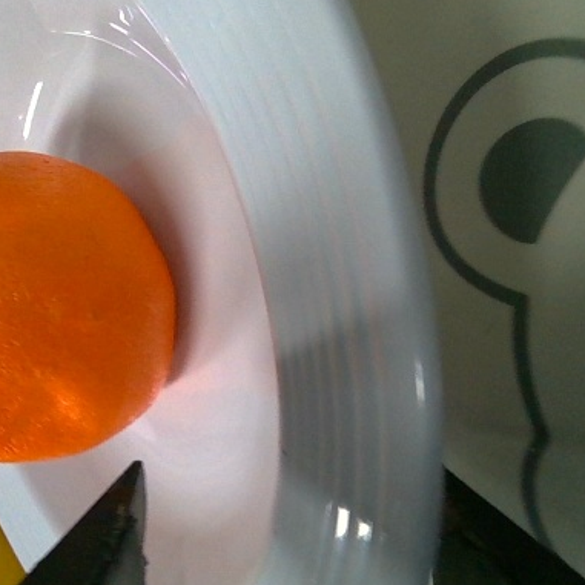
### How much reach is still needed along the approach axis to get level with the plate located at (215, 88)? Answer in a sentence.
The approach depth from the fingertips to the plate is about 1.6 cm.

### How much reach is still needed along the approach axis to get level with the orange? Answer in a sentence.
The approach depth from the fingertips to the orange is about 3.2 cm.

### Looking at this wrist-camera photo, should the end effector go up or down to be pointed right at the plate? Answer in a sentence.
In the wrist camera image, pointing straight at the plate requires the gripper to move up.

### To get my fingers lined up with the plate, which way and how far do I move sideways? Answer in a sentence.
To line the gripper up with the plate, it needs to move 0.9 cm left.

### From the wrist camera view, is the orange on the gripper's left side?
yes

